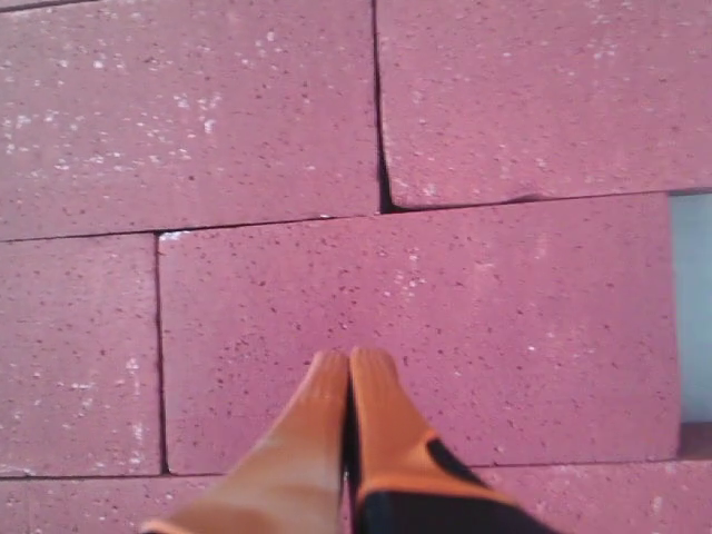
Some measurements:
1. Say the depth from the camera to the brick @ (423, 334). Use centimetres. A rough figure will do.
26 cm
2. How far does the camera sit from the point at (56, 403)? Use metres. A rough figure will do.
0.28 m
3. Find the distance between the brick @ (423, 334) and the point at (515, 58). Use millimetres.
134 mm
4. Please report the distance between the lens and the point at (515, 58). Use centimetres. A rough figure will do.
25 cm
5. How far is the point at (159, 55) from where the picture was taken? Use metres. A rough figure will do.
0.27 m
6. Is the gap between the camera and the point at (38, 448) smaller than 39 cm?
Yes
